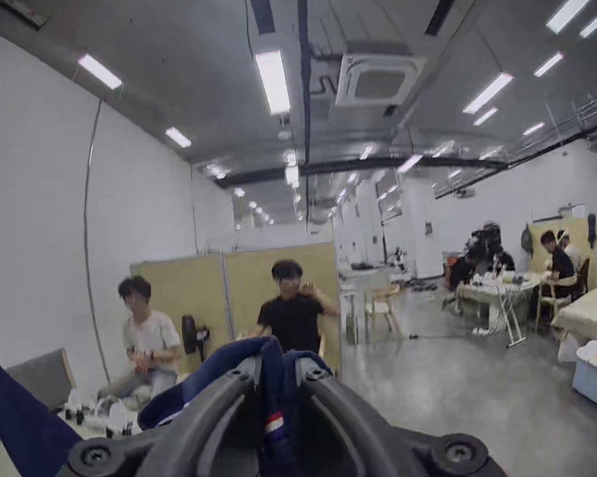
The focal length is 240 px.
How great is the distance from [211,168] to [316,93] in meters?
4.545

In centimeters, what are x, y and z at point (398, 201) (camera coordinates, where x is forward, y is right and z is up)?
(745.7, 331.0, 126.5)

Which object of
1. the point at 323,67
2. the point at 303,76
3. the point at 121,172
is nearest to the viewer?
the point at 121,172

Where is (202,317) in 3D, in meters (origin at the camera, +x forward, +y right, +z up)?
(1.981, -0.875, -0.719)

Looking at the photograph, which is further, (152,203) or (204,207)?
(204,207)

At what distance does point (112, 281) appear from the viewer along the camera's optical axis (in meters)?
1.746

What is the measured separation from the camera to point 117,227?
6.297 feet

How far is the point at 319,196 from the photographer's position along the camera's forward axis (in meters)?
7.305

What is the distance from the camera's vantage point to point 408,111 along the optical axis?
4.915 m

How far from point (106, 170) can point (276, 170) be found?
5.311m

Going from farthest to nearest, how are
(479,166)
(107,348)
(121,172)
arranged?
(479,166), (121,172), (107,348)

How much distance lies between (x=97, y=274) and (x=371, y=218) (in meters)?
7.139

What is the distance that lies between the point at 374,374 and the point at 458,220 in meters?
7.084

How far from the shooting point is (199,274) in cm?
203.6

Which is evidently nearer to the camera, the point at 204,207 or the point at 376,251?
the point at 204,207

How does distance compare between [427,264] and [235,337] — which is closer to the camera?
[235,337]

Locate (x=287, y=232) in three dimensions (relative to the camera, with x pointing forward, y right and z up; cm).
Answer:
(704.7, -31.9, 17.6)

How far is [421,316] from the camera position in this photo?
377.6 centimetres

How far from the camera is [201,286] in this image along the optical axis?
2.023 metres

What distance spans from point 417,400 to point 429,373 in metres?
0.504

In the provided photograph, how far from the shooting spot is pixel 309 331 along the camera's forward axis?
5.383 feet

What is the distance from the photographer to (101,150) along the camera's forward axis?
5.625ft

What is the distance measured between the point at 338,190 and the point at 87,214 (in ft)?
21.999
